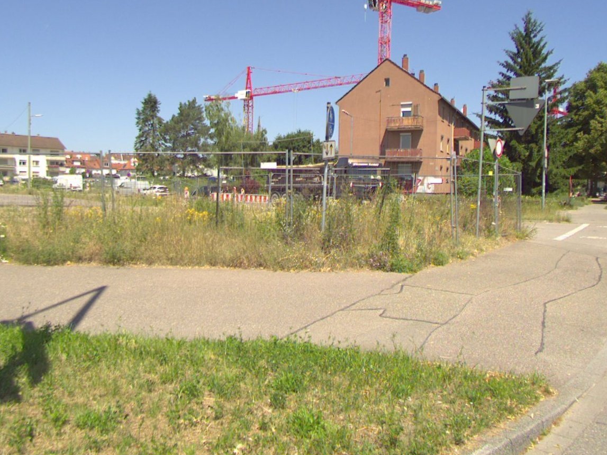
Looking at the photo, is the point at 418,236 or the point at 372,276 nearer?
the point at 372,276

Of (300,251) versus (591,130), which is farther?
(591,130)

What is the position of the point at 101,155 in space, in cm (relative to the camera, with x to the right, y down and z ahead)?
(-392, -134, 983)

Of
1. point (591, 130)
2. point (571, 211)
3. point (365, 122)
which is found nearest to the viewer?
point (571, 211)

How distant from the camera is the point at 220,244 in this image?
932cm

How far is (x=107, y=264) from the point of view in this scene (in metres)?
8.69

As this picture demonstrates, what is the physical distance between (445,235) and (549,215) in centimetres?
2005

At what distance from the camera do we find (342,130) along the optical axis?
168 ft

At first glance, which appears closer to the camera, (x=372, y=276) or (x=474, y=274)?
(x=372, y=276)

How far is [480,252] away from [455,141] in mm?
46094

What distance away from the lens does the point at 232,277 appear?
7.87 metres

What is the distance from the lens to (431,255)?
971 cm

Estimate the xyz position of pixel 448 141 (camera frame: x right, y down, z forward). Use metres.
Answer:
(13.94, -8.05, 52.08)

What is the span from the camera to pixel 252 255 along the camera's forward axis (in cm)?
882

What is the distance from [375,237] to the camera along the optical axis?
983 cm

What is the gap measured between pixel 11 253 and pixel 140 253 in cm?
224

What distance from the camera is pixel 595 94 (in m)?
69.0

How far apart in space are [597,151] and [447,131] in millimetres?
22773

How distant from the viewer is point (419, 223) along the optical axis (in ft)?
36.3

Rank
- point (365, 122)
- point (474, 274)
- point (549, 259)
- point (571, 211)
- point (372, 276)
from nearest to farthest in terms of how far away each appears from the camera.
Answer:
point (372, 276), point (474, 274), point (549, 259), point (571, 211), point (365, 122)

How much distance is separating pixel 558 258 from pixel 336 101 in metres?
42.1

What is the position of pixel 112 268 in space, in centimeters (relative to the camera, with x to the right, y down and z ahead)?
(-313, 65, 841)

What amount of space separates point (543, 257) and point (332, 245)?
4.45m
